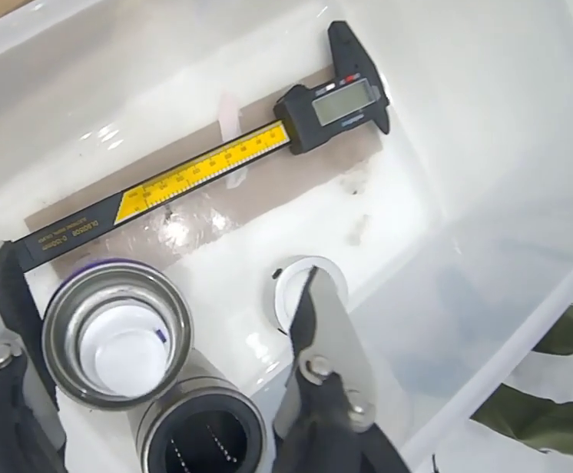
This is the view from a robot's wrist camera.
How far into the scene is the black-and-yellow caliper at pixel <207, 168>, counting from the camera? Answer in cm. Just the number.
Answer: 19.8
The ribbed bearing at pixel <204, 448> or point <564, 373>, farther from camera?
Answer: point <564, 373>
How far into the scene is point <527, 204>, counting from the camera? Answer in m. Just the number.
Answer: 0.269
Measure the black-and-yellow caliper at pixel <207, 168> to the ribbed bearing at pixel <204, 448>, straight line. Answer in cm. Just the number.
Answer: 13.6
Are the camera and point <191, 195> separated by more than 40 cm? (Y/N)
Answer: N
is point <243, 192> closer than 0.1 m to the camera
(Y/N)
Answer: N
